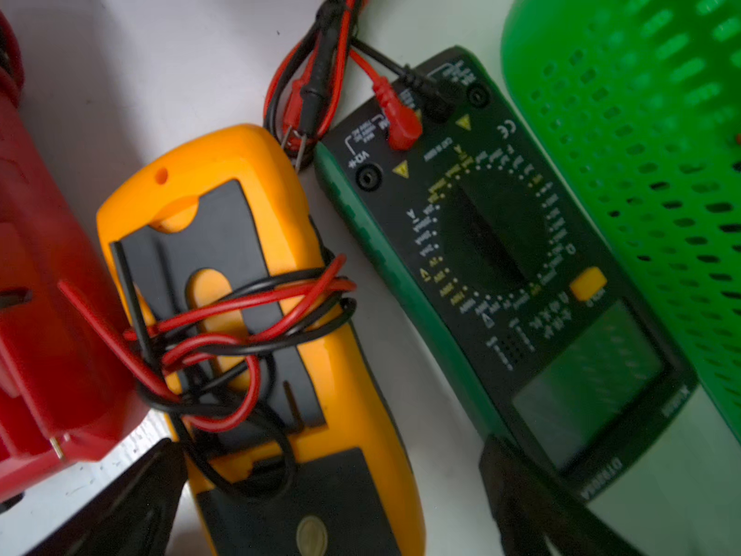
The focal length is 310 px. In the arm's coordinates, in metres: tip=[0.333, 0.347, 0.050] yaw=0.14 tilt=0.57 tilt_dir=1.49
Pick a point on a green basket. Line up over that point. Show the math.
Green basket: pixel (642, 82)
Where the gripper would land: (332, 453)
Gap right in the picture ~ 0.093 m
Gap up in the picture ~ 0.106 m
Picture right, in the arm's axes = (cos(yaw), sin(yaw)) = (cos(0.14), sin(0.14)) = (0.990, 0.140)
Picture up, in the arm's axes = (-sin(yaw), cos(yaw)) = (-0.140, 0.990)
Move = gap right * picture right + gap up * picture up = 0.093 * (0.990, 0.140) + 0.106 * (-0.140, 0.990) = (0.077, 0.118) m
Target = tip + move = (0.333, 0.347) + (0.077, 0.118) = (0.410, 0.465) m
Distance to move = sqrt(0.077**2 + 0.118**2) = 0.141 m
Lined up before the move (within 0.02 m)? 0.141 >= 0.02, so no
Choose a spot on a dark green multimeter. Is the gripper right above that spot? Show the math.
Dark green multimeter: pixel (568, 371)
Where the gripper would land: (332, 453)
Gap right in the picture ~ 0.089 m
Gap up in the picture ~ 0.019 m
Picture right, in the arm's axes = (cos(yaw), sin(yaw)) = (cos(0.14), sin(0.14)) = (0.990, 0.140)
Picture up, in the arm's axes = (-sin(yaw), cos(yaw)) = (-0.140, 0.990)
Move = gap right * picture right + gap up * picture up = 0.089 * (0.990, 0.140) + 0.019 * (-0.140, 0.990) = (0.085, 0.031) m
Target = tip + move = (0.333, 0.347) + (0.085, 0.031) = (0.418, 0.378) m
Distance to move = sqrt(0.085**2 + 0.031**2) = 0.090 m
Lined up (within 0.02 m)? 0.090 >= 0.02, so no
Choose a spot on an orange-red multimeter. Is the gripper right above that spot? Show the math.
Orange-red multimeter: pixel (204, 226)
Where the gripper would land: (332, 453)
Gap right in the picture ~ -0.039 m
Gap up in the picture ~ 0.062 m
Picture right, in the arm's axes = (cos(yaw), sin(yaw)) = (cos(0.14), sin(0.14)) = (0.990, 0.140)
Picture up, in the arm's axes = (-sin(yaw), cos(yaw)) = (-0.140, 0.990)
Move = gap right * picture right + gap up * picture up = -0.039 * (0.990, 0.140) + 0.062 * (-0.140, 0.990) = (-0.047, 0.056) m
Target = tip + move = (0.333, 0.347) + (-0.047, 0.056) = (0.286, 0.403) m
Distance to move = sqrt((-0.047)**2 + 0.056**2) = 0.073 m
Lined up (within 0.02 m)? 0.073 >= 0.02, so no
